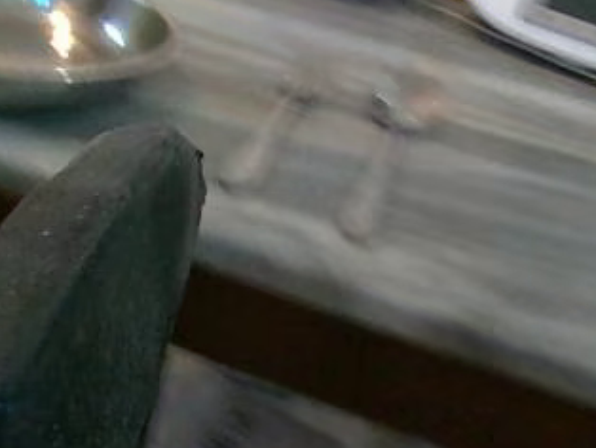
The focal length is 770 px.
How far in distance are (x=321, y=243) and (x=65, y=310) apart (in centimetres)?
25.8

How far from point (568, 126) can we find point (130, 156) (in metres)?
0.480

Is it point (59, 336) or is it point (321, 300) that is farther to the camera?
point (321, 300)

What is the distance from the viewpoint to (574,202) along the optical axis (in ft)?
1.343

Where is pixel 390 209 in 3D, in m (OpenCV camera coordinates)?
(0.043, -0.007, 0.357)

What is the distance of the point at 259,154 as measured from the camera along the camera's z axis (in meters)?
0.371

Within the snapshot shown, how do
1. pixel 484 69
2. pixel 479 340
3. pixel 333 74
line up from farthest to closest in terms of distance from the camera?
pixel 484 69
pixel 333 74
pixel 479 340

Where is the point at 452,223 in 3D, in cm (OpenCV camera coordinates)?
(7.4, -0.1, 36.1)

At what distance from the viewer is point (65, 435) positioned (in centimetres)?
6.9

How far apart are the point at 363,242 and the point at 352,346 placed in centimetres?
4.4

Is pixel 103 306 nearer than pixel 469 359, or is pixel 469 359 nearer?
pixel 103 306

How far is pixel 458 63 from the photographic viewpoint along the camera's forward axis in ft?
1.913

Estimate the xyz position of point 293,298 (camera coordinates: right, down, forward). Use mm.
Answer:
(-1, 29, 313)

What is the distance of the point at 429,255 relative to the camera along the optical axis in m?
0.334

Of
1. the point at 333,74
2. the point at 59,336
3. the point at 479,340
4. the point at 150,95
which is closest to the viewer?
the point at 59,336

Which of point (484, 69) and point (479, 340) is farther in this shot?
point (484, 69)

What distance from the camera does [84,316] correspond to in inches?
2.74

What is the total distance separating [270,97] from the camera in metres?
0.430

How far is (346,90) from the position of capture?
470mm

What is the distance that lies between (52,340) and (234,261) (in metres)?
0.248

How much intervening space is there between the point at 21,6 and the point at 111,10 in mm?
47

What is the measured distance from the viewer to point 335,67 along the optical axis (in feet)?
1.638

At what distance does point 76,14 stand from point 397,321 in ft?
0.828
